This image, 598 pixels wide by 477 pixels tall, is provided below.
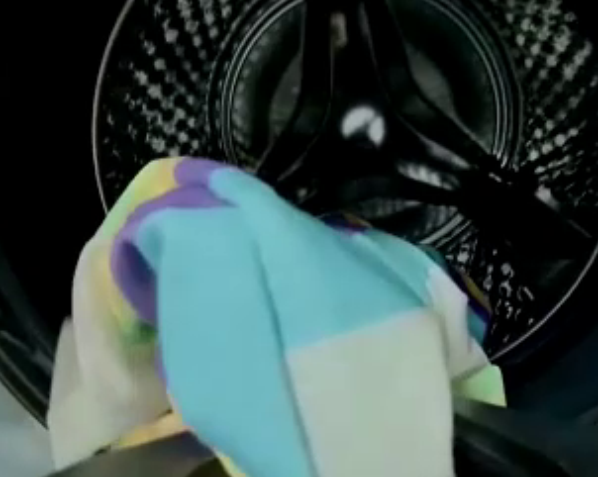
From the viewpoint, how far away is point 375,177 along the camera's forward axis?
479mm

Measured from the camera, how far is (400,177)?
466mm

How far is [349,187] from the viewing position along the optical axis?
1.636 ft

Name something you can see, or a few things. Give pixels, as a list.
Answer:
- cloth [298,363]

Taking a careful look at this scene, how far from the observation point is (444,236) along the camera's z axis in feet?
1.571

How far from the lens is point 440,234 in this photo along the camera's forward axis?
48.3 cm

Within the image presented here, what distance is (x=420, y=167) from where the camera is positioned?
44.9 cm

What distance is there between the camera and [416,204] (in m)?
0.479
